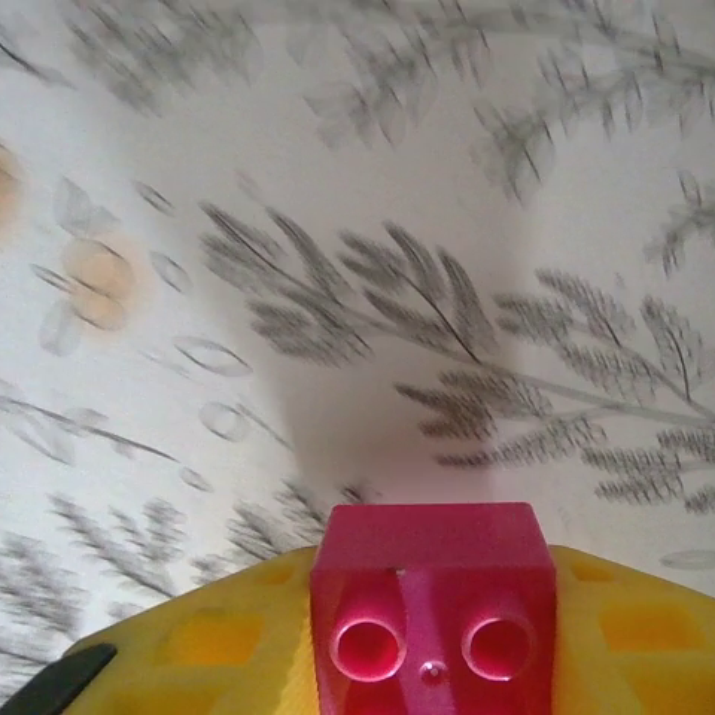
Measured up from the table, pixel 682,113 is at 0.0 inches.
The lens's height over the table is 3.8 inches.
